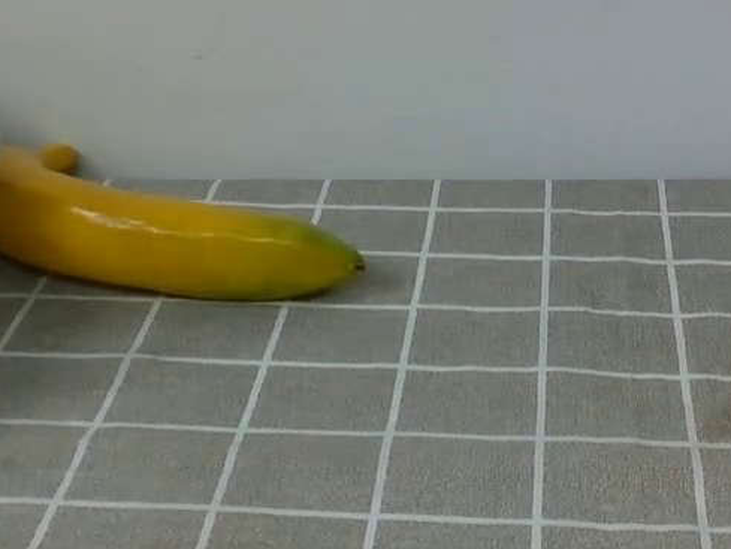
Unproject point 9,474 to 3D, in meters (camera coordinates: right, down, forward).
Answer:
(-0.112, 0.063, 0.430)

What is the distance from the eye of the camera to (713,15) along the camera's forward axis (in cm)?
55.5

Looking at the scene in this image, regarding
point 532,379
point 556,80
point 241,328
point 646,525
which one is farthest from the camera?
point 556,80

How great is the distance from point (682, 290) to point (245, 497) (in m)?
0.192

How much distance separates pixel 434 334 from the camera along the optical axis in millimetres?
489

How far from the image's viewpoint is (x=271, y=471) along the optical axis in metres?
0.423

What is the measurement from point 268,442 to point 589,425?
104 millimetres

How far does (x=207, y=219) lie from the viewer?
1.653 ft

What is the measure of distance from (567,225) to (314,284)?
0.116 meters

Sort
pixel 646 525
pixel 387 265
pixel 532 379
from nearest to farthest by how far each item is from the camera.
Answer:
pixel 646 525 → pixel 532 379 → pixel 387 265

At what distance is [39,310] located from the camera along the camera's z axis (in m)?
0.521

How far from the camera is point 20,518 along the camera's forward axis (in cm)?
41.1

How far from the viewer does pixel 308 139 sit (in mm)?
611

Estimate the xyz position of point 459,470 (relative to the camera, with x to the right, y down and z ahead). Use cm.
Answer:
(2.9, 6.1, 41.6)

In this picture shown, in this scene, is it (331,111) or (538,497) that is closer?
(538,497)

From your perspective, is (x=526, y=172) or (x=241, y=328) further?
(x=526, y=172)

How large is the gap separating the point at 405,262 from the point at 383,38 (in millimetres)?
105

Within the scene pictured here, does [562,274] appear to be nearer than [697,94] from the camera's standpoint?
Yes

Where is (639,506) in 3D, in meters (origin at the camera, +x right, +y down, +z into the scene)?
(0.081, 0.068, 0.395)

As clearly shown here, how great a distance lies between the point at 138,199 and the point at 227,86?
10.6cm

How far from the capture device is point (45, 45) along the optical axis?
0.602m

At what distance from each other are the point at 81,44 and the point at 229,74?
0.213 feet

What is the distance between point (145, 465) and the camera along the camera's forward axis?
42.9 cm
